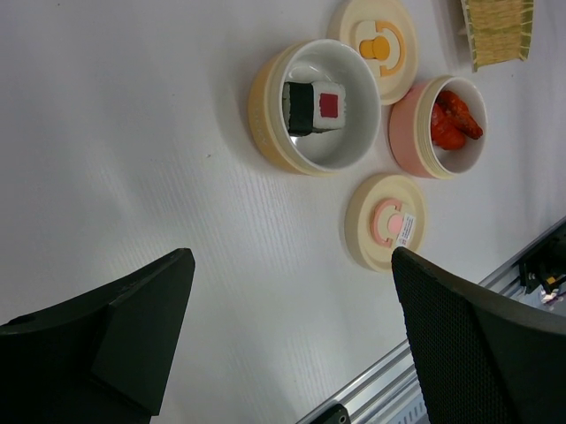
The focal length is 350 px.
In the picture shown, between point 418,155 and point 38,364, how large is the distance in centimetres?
37.2

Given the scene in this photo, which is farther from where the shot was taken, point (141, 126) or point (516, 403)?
point (141, 126)

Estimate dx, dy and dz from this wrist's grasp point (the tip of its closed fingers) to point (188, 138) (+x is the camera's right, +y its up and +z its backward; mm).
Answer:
(-82, 80, -133)

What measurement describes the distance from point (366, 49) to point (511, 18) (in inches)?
10.82

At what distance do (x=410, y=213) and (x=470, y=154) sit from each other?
0.337ft

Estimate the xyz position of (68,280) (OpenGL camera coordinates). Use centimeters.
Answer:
(-15.9, -4.9, -24.8)

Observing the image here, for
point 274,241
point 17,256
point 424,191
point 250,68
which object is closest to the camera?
point 17,256

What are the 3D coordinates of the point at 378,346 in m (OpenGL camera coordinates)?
(0.114, -0.168, -0.430)

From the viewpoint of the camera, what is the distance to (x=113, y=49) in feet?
0.813

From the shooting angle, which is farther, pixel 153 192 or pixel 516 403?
pixel 153 192

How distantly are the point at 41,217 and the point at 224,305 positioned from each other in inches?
6.26

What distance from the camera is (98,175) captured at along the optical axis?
0.251 meters

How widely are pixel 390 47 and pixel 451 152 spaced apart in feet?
0.488

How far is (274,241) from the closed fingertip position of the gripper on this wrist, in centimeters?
18.6

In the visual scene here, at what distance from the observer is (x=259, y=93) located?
0.925 feet

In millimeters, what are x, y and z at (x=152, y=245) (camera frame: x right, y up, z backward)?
(-108, -26, -276)

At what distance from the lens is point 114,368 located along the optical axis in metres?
0.086

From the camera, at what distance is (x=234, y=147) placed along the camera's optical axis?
30.4 centimetres

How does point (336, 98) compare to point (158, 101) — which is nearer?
point (158, 101)

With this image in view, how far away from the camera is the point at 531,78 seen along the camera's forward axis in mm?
552

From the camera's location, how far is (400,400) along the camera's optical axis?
460 millimetres

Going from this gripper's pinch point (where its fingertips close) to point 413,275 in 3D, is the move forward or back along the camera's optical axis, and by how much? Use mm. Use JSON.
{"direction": "back", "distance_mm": 25}

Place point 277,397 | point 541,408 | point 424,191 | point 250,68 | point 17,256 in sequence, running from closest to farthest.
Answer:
point 541,408 < point 17,256 < point 250,68 < point 277,397 < point 424,191

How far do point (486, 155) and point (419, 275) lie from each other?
475mm

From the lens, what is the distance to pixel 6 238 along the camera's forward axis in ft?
0.745

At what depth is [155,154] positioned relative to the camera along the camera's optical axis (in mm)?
270

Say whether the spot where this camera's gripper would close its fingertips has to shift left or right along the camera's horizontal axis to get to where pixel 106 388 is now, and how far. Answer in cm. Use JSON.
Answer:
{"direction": "left", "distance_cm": 4.5}
